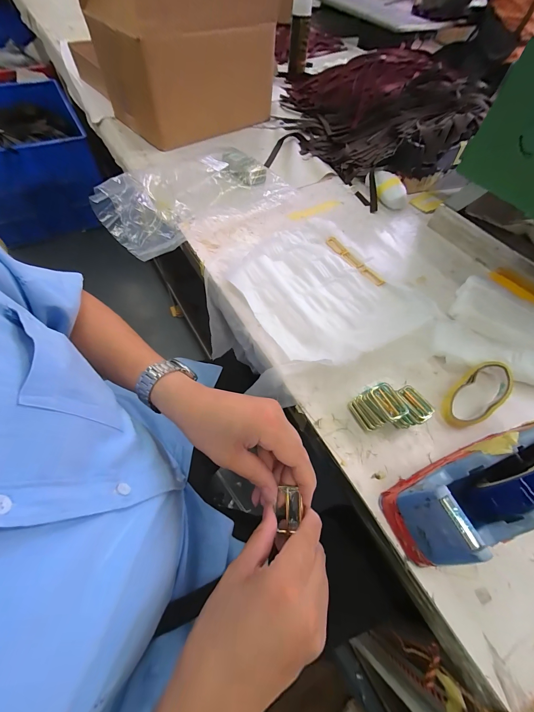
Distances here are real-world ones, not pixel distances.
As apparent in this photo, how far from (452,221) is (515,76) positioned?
0.25 m

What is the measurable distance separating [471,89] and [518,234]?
21.53 inches

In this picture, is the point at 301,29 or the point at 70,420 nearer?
the point at 70,420

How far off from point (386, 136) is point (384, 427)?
762 mm

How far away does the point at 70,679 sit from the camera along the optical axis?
0.16 m

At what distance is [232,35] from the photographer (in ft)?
2.10

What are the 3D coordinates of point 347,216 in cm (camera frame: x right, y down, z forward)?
(17.5, -30.3, 61.2)

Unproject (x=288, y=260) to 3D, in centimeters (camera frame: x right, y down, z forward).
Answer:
(3.9, -17.2, 50.9)

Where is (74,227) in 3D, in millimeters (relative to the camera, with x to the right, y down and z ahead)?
(-1083, -723, 1583)

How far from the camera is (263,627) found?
0.602ft

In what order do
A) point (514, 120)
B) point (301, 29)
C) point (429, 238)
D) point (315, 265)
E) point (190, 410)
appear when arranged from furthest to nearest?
point (301, 29), point (429, 238), point (315, 265), point (514, 120), point (190, 410)

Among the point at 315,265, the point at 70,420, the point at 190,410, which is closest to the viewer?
the point at 70,420

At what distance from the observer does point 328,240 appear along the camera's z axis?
54.9 cm

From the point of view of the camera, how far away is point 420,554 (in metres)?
0.27

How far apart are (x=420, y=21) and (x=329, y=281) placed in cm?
150.9

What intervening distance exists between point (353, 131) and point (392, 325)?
0.67 meters

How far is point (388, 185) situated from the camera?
622mm

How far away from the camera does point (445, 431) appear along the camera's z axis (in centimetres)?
36.5

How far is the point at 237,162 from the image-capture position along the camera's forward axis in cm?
65.1

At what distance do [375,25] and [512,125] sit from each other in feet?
5.23

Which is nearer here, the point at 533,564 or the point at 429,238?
the point at 533,564

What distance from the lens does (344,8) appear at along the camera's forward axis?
1447 mm
